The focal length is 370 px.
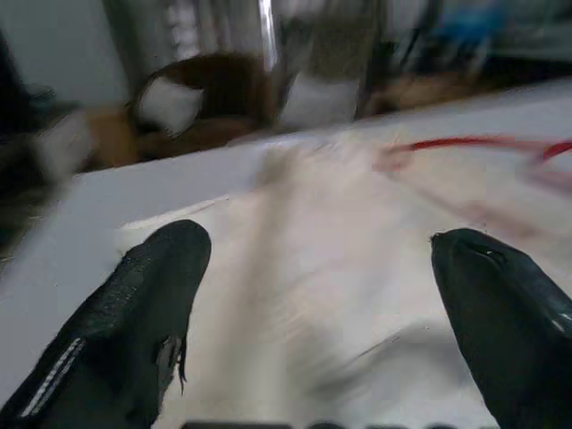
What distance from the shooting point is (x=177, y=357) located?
0.081m

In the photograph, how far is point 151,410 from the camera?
7.1cm

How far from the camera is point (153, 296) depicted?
6.8cm

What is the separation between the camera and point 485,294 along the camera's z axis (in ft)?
0.251

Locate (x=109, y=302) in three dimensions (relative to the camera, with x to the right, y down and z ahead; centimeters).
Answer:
(-3.1, 1.5, 6.2)

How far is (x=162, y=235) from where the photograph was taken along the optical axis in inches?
3.25

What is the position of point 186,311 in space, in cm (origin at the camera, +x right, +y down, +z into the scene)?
(-2.4, 2.2, 8.5)

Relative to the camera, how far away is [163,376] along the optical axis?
0.242ft

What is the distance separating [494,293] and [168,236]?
70 millimetres

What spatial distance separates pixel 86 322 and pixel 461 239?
8.0 centimetres

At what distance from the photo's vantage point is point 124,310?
0.201 feet

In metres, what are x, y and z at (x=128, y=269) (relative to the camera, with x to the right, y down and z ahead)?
(-0.030, 0.010, 0.069)

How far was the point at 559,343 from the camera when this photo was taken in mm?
60

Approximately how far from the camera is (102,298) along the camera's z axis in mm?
63
